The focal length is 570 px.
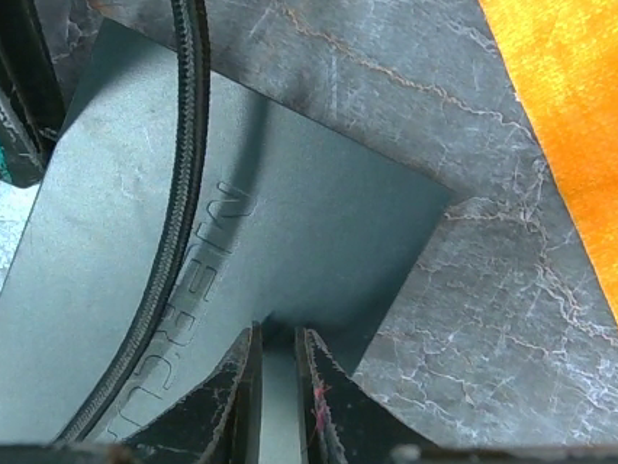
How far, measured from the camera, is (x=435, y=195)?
0.473ft

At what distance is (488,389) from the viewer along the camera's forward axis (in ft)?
0.57

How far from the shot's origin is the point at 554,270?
6.64 inches

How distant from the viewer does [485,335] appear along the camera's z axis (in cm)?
17.3

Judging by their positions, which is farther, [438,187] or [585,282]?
[585,282]

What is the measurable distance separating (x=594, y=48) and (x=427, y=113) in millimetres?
46

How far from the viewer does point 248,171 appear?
14.7 centimetres

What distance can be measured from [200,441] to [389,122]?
115 mm

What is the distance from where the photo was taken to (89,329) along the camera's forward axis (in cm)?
15.6

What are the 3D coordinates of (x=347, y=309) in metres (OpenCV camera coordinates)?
(0.010, 0.021, 0.150)

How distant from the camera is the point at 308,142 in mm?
145

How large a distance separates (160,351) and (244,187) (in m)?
0.05

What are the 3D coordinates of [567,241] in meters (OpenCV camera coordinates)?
(0.075, 0.003, 0.167)

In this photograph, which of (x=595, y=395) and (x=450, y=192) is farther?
(x=595, y=395)

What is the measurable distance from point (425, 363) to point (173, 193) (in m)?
0.09

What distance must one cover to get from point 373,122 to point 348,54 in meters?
0.02

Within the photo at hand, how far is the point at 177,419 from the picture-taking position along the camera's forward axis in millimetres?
86

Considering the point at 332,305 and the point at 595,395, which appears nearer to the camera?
the point at 332,305

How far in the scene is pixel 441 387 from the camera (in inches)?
6.95

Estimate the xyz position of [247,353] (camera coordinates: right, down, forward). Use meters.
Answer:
(-0.013, 0.027, 0.123)
